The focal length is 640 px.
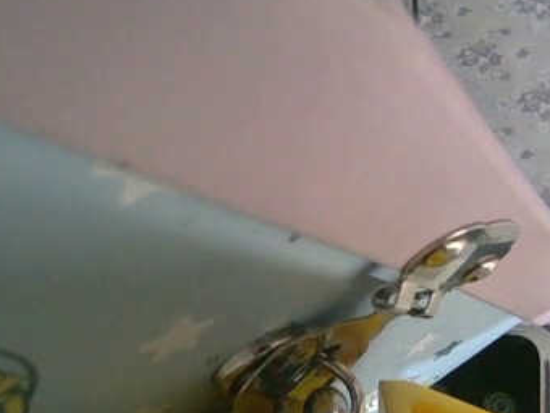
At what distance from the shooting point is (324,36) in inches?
1.80

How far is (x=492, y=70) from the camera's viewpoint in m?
0.688

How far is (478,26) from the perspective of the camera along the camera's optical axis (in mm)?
703

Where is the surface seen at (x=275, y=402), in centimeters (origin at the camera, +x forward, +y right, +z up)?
(8.3, 0.0, -2.5)

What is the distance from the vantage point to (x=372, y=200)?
60mm

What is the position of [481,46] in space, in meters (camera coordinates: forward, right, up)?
(0.698, 0.234, 0.182)

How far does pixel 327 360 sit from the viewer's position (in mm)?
79

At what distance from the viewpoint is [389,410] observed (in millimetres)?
82

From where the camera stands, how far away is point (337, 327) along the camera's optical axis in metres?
0.078

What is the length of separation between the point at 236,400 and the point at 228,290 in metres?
0.026

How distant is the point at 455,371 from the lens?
188 mm

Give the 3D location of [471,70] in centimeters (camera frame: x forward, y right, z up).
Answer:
(69.7, 22.2, 15.3)

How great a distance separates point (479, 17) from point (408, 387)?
2.288 ft

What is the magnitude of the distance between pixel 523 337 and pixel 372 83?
0.489ft

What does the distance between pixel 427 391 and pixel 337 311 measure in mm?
22

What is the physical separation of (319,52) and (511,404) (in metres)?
0.164

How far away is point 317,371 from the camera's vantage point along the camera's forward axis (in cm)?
7.7
